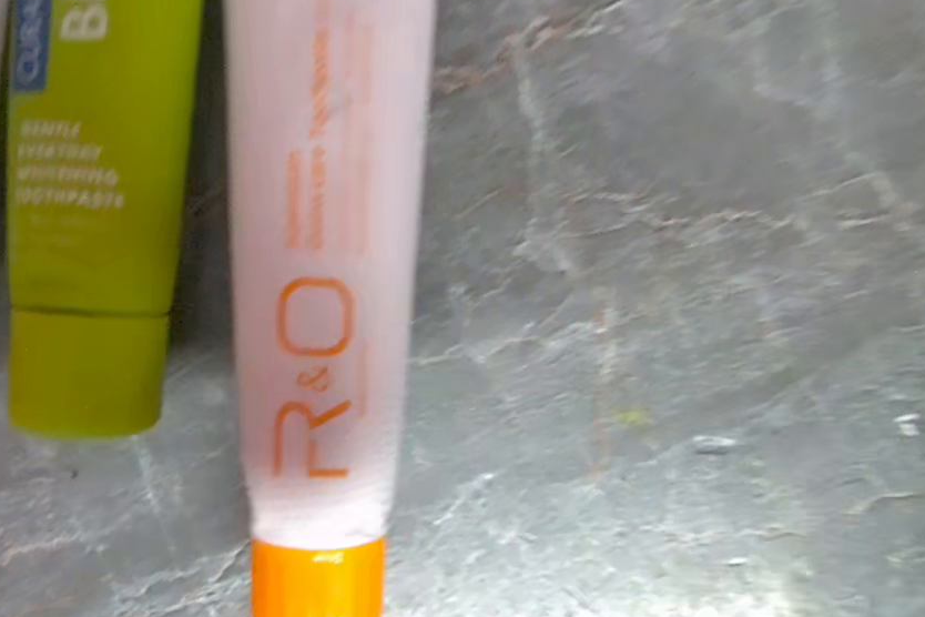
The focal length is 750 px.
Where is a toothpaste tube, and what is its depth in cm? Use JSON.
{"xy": [329, 165], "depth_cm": 14.8}
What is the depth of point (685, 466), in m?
0.18
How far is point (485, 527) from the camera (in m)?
0.17
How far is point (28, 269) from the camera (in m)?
0.14
